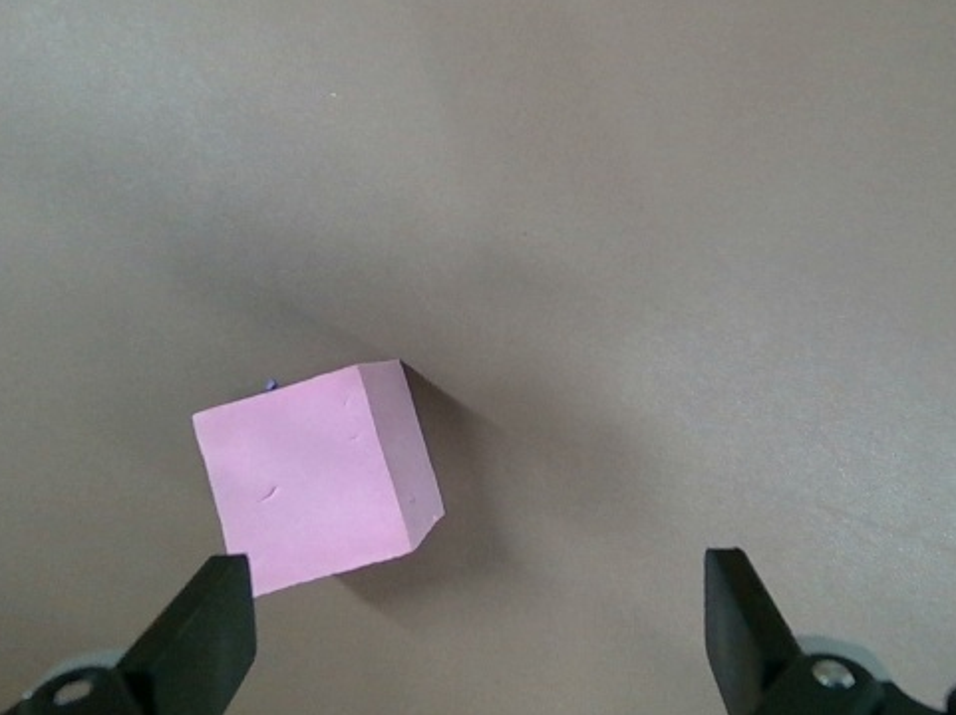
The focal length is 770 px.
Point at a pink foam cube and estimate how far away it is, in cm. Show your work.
Pixel: (320, 475)
Edges: (217, 508), (425, 446)
Apparent span = √((425 − 217)² + (508 − 446)²) = 217 px
Real span ≈ 7.5 cm
Distance from the camera = focal length × real span / apparent span = 770 × 7.5 / 217 = 26.6 cm
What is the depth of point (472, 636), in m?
0.298
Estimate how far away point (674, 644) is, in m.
0.292
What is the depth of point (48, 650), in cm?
31.0
